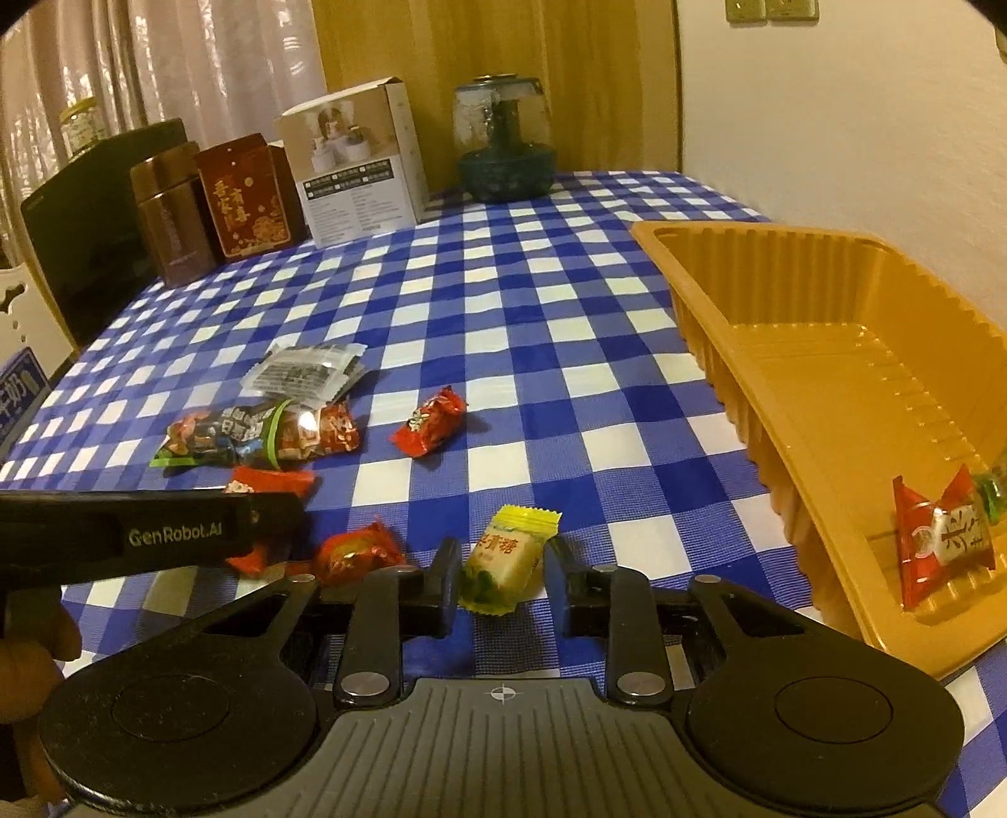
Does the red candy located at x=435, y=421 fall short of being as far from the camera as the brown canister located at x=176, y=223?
yes

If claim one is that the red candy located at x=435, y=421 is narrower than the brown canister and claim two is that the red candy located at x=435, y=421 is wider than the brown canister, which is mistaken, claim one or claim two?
claim two

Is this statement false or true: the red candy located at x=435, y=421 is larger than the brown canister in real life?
false

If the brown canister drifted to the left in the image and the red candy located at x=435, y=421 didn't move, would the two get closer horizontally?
no

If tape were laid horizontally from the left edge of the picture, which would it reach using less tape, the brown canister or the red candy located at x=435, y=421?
the brown canister

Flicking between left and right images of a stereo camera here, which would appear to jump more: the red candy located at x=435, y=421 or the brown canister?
the red candy

